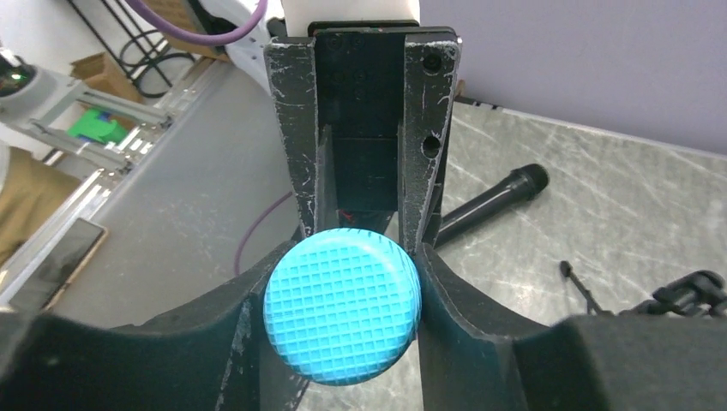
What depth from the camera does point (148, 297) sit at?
55.6 cm

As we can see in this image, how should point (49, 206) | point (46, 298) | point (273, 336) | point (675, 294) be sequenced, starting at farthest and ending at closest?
point (49, 206) > point (46, 298) > point (675, 294) > point (273, 336)

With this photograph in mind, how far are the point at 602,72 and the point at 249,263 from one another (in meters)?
0.594

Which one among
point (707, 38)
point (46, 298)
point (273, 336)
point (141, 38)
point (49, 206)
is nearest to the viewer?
point (273, 336)

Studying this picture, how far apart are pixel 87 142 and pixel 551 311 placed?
874 mm

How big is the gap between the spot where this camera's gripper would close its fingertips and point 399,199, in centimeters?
2.9

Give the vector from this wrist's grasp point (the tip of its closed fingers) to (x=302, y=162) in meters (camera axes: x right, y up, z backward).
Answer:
(-0.023, 0.036, -0.009)

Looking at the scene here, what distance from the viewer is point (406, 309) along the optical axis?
0.302 ft

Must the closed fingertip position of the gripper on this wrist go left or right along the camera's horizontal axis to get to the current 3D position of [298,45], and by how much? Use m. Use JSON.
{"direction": "left", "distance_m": 0.022}

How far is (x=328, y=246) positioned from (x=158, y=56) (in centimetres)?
251.1

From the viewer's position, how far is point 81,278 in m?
0.593

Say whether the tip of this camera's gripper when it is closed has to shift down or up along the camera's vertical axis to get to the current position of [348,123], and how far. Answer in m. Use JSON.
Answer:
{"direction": "up", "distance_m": 0.054}

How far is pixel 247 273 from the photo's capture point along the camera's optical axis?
0.341 feet

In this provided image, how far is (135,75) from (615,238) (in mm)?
2363

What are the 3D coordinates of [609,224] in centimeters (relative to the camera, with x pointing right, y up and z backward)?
(32.7, -2.9, -50.5)

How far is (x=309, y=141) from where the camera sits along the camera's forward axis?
15.6 centimetres

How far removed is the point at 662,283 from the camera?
0.456 metres

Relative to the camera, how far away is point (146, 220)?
0.633 m

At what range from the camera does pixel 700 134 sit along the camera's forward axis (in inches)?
21.78

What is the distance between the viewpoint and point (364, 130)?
0.162 meters

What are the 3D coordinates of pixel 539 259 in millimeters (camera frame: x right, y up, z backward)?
(227, -74, -496)

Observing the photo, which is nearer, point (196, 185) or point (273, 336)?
point (273, 336)

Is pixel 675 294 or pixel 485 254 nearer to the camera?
pixel 675 294

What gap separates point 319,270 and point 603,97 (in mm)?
638

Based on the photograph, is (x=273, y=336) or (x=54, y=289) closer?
(x=273, y=336)

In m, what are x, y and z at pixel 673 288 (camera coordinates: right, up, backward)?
(0.208, -0.058, -0.252)

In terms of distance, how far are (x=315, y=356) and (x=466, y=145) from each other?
56.6 cm
